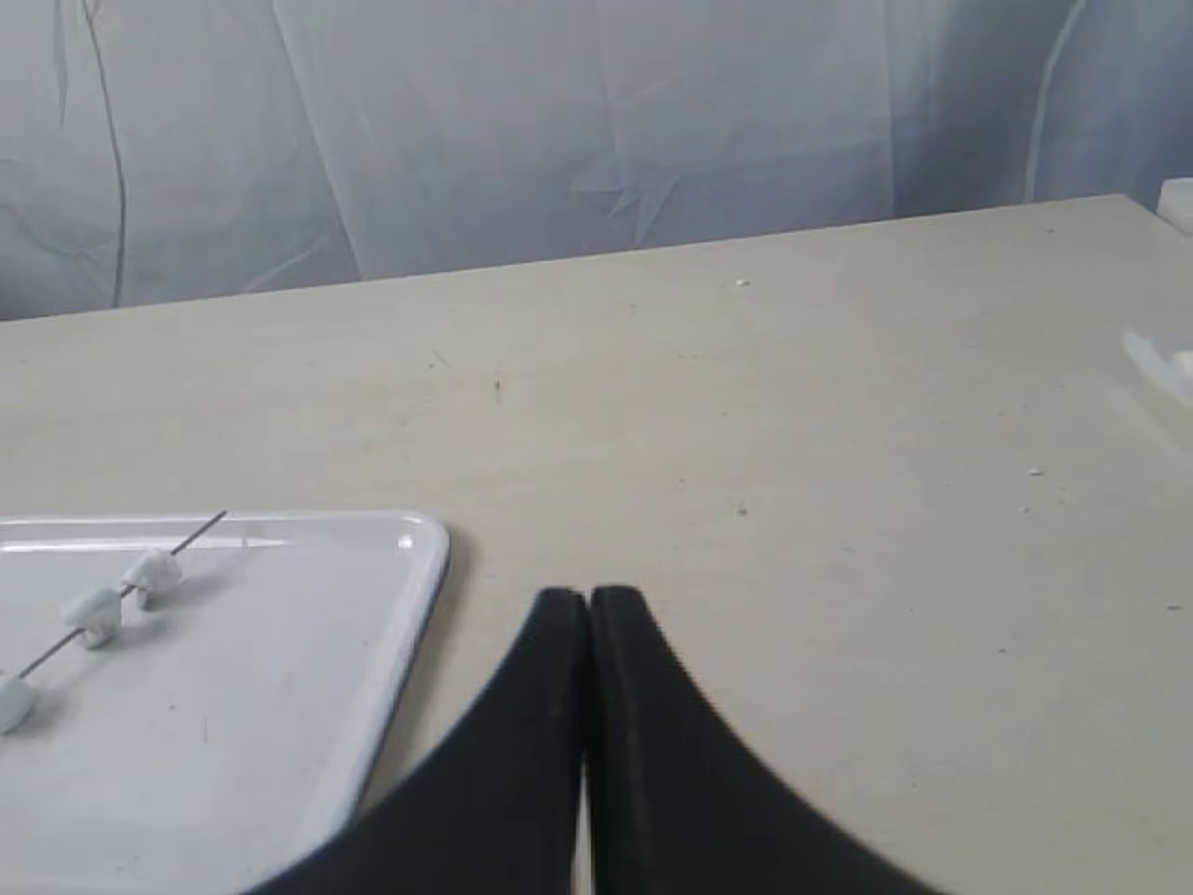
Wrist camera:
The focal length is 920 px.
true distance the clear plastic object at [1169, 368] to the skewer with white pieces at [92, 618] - 0.507 meters
